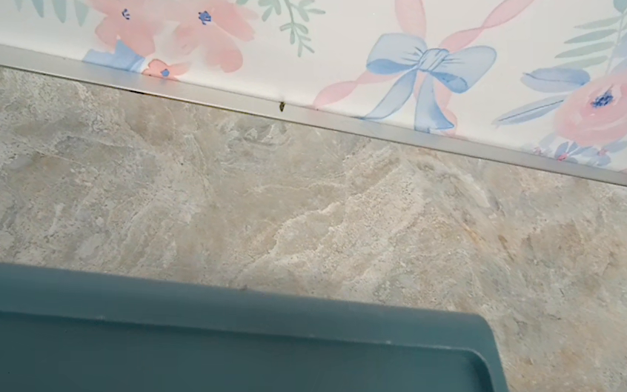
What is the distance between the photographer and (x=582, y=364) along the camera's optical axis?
19.19 inches

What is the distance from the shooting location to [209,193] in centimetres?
40.3

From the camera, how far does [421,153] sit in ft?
1.785

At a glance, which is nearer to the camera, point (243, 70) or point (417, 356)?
point (417, 356)

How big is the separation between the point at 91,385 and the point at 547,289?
503mm

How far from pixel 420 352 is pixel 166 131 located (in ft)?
1.067

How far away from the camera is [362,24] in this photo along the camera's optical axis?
1.522 feet

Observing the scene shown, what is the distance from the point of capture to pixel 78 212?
0.347 metres

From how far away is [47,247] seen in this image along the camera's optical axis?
12.83 inches

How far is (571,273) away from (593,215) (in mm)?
113

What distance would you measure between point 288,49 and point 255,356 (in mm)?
385

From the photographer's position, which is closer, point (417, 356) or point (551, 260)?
point (417, 356)

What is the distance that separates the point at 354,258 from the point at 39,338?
342 mm

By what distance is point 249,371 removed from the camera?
121mm

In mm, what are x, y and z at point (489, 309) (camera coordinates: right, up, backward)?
(161, -98, -471)

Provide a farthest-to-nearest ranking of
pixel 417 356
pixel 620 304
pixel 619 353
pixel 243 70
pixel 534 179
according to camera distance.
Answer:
1. pixel 534 179
2. pixel 620 304
3. pixel 619 353
4. pixel 243 70
5. pixel 417 356

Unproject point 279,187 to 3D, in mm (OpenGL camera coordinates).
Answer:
(-31, 7, -436)

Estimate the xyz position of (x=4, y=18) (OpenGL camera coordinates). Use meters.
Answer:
(-0.253, 0.136, -0.391)

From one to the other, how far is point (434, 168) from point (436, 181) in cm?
1.7

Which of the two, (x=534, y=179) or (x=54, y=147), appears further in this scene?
(x=534, y=179)

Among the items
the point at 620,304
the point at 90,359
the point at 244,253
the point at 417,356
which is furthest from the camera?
the point at 620,304

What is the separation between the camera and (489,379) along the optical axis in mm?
150

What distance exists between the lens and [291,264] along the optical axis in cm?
40.2
